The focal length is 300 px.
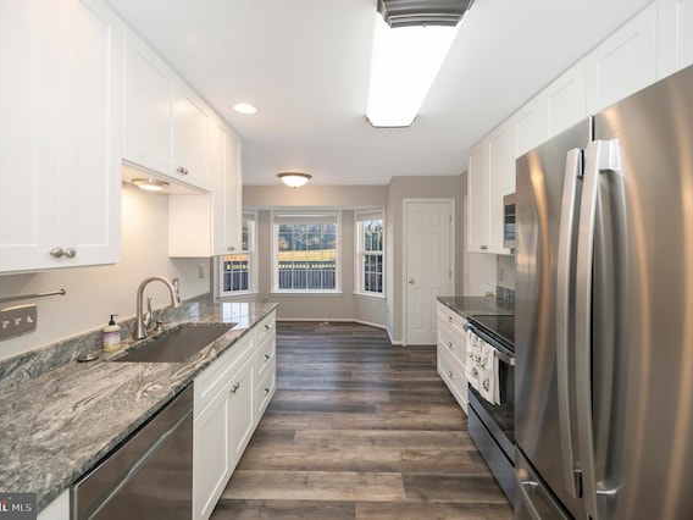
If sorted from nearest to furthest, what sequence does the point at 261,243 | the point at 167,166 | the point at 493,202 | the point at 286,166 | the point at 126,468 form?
the point at 126,468, the point at 167,166, the point at 493,202, the point at 286,166, the point at 261,243

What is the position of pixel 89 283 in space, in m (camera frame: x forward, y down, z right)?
(1.56, 0.12, -1.34)

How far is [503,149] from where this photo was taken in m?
2.51

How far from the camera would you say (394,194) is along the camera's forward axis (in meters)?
4.62

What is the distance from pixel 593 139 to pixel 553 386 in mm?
744

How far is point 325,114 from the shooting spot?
2.33 metres

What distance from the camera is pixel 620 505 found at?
74cm

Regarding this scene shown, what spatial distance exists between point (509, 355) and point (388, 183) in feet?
12.4

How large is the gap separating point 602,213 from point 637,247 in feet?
0.37

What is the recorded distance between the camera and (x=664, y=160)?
0.66 meters

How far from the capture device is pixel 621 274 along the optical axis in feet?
2.39

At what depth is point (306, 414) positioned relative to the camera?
2.66 metres

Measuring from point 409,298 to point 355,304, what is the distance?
161cm

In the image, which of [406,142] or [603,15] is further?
[406,142]

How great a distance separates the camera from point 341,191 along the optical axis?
5.13m

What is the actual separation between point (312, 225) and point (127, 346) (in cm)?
457

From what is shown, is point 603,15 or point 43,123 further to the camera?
point 603,15

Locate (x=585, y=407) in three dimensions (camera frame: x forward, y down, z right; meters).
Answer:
(0.78, 0.38, 0.61)

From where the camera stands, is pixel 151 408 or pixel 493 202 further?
pixel 493 202

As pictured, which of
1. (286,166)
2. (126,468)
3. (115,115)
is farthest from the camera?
(286,166)

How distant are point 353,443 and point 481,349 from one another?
117cm

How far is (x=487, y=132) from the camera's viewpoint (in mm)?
2762

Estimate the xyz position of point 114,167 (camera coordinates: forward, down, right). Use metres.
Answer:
(1.29, -0.40, -1.00)
